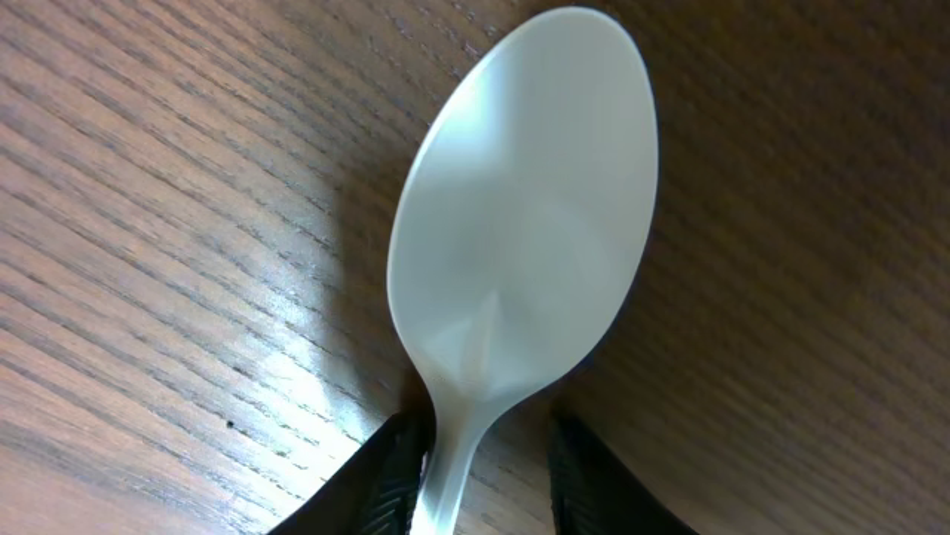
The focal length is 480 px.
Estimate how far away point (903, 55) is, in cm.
7.5
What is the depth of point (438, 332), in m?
0.081
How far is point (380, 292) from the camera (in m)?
0.088
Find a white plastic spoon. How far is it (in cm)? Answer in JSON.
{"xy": [520, 253], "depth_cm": 7.5}
